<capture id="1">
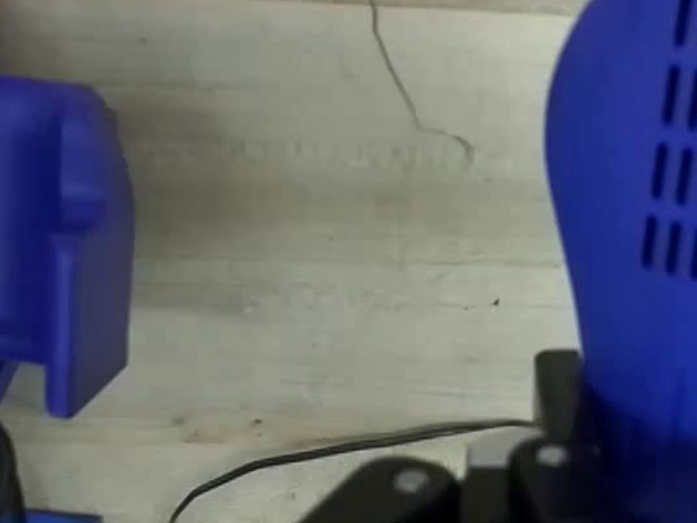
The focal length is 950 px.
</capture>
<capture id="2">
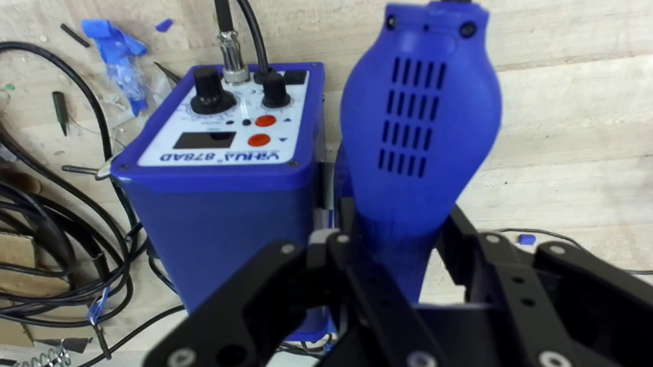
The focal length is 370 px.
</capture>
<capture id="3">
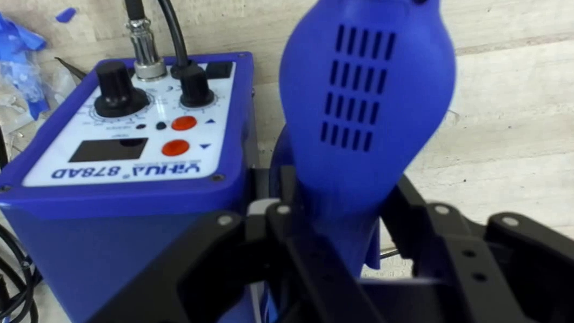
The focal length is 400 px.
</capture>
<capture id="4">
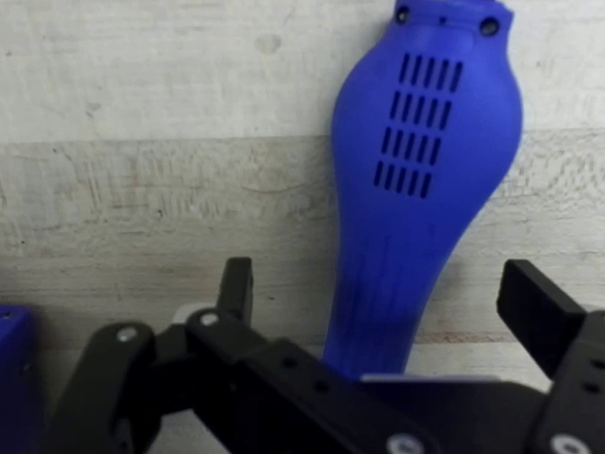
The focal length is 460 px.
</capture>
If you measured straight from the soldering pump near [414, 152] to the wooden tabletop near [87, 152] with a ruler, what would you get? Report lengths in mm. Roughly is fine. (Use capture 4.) 117
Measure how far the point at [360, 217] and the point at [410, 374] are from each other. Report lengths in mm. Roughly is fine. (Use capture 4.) 101
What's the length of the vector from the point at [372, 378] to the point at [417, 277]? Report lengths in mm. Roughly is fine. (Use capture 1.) 51
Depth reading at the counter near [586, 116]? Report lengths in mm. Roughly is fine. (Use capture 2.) 298
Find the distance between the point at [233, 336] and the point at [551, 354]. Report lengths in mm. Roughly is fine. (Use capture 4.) 90
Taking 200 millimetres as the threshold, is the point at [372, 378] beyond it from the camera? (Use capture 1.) yes
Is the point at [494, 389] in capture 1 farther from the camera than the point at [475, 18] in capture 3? yes
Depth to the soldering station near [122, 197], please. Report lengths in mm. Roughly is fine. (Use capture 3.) 143
